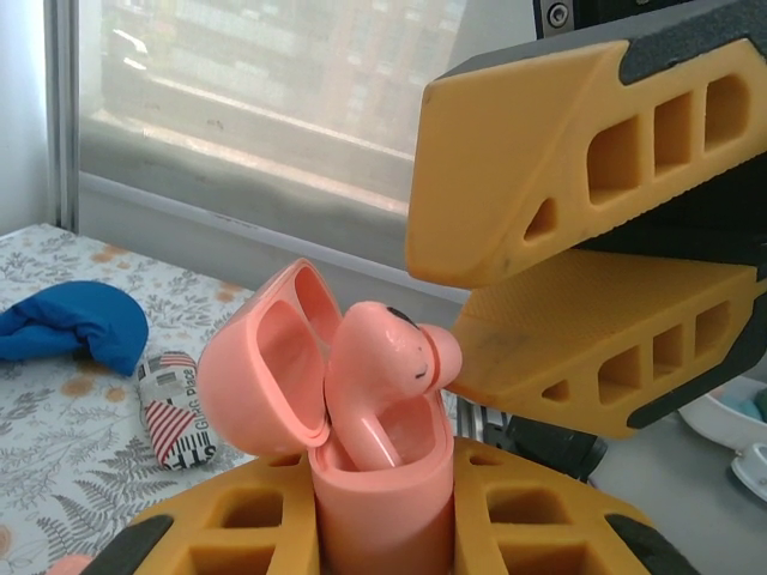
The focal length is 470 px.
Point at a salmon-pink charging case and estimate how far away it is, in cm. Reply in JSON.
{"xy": [385, 520], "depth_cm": 6.2}
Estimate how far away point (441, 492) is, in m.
0.07
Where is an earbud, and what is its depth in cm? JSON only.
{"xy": [387, 359], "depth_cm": 6.7}
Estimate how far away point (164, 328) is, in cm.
61.5
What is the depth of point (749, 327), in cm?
9.4
